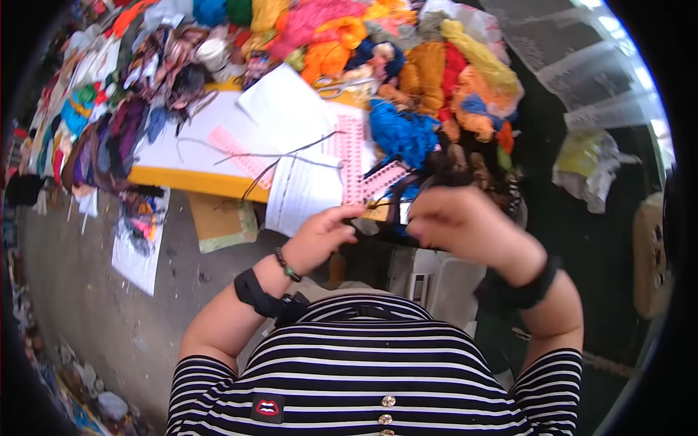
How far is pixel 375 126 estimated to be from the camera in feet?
2.194

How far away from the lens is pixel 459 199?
20.0 centimetres

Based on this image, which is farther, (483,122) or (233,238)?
(233,238)

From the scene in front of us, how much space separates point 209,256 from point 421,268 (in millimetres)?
1181

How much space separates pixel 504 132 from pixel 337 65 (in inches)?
28.47

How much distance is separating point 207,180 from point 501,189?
0.991 metres

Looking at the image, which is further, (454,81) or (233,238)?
(233,238)

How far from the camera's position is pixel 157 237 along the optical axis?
46.75 inches

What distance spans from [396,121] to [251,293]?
63.6 centimetres

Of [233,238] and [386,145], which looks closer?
[386,145]

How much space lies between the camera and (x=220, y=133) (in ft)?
2.015

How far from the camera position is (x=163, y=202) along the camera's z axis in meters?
1.192

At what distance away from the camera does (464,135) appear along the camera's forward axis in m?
0.650

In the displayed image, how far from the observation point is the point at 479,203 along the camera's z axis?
0.194 meters

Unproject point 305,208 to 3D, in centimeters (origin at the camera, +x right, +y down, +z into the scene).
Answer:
(-10.9, -3.6, 66.4)

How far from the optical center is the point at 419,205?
0.746ft

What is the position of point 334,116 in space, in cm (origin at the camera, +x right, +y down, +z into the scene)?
(-2.4, -34.0, 68.0)

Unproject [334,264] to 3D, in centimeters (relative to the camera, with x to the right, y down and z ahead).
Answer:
(-3.8, 25.5, 126.7)

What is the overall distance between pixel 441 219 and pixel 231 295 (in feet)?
0.950

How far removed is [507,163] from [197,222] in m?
1.353

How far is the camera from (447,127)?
0.685 metres
